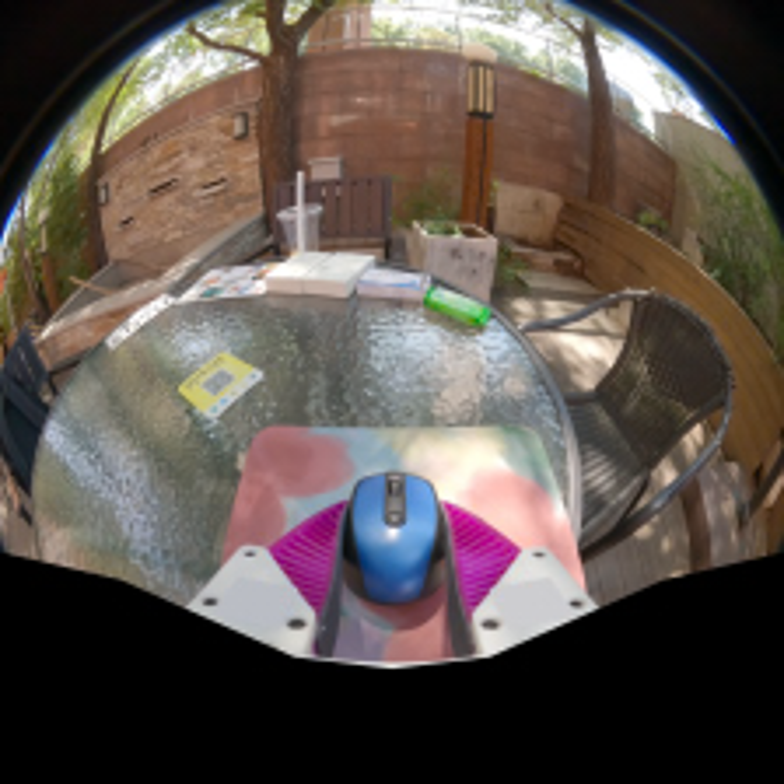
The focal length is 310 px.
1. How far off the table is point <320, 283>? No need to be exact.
2 cm
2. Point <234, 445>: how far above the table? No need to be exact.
0 cm
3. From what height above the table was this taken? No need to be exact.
21 cm
